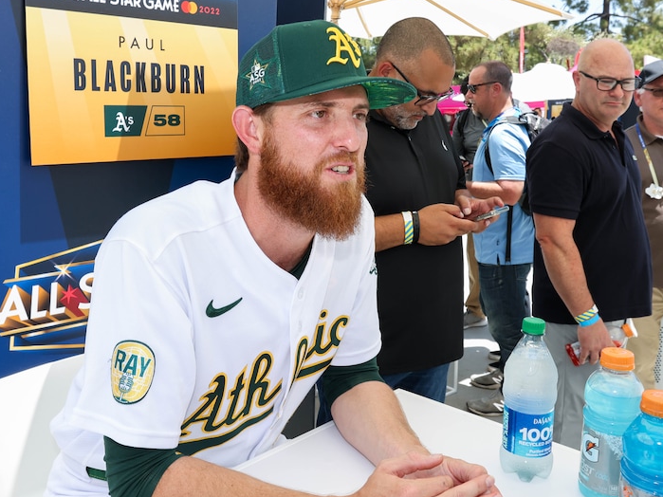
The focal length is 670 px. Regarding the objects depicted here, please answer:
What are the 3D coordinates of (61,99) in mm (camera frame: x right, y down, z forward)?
(-707, -390, 1791)

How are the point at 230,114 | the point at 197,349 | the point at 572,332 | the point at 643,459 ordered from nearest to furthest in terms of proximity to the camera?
the point at 643,459 < the point at 197,349 < the point at 230,114 < the point at 572,332

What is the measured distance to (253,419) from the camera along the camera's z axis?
5.13ft

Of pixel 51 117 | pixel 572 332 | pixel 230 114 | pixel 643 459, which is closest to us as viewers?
pixel 643 459

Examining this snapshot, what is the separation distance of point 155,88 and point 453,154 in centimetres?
127

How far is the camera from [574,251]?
8.67ft

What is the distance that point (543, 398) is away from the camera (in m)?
1.50

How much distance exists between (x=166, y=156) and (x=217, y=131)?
0.21m

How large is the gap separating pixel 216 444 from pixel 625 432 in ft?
2.83

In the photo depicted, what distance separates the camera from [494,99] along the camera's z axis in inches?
181

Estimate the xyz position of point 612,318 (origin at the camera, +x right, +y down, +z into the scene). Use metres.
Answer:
(1.18, 0.29, 2.79)

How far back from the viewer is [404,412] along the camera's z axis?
177 centimetres

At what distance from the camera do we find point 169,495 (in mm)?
1218

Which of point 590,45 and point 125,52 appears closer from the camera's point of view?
point 125,52

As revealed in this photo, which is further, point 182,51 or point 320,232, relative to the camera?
point 182,51

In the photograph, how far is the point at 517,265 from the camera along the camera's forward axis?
4.14 meters

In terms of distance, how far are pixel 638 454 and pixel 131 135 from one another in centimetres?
154

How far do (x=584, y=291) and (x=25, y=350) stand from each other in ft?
6.60

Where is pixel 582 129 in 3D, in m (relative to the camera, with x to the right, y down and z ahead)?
(1.03, -0.49, 2.73)

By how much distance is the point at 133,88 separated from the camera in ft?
6.36

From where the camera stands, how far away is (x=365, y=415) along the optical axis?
5.27 ft

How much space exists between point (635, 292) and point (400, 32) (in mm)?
1471

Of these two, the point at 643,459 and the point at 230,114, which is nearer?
the point at 643,459
